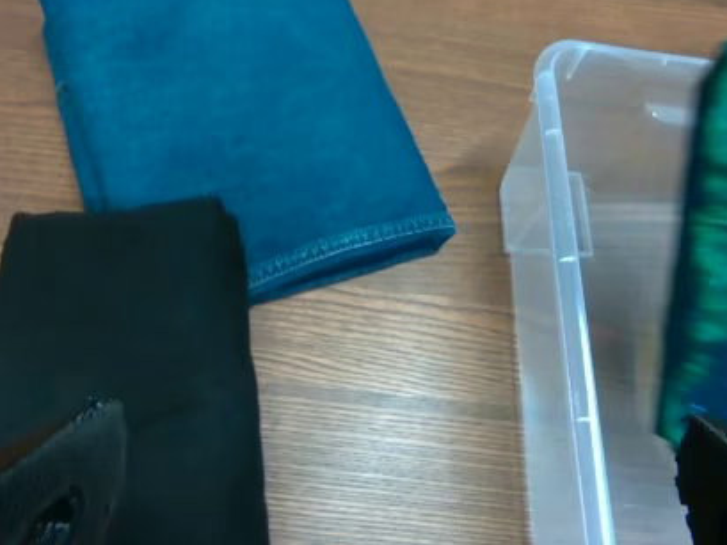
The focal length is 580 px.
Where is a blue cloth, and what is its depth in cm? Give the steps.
Location: (224, 100)
Edges: (74, 161), (382, 73)
Size in the image = sqrt((382 - 74)^2 + (161 - 73)^2) = 320 px
Physical size ≈ 22.7 cm
Distance from the camera = focal length * physical size / size in the image = 580 * 22.7 / 320 = 41.1 cm
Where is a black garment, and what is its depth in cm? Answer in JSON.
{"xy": [118, 304], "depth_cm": 31.3}
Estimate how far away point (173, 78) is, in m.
0.40
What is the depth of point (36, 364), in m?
0.30
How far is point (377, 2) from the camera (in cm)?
54.3
